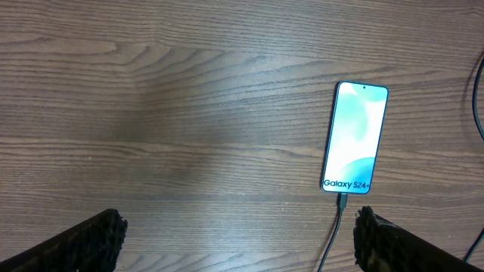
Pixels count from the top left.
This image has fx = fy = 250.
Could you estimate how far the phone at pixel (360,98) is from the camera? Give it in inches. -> 13 in
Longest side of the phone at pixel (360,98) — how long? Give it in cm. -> 15 cm
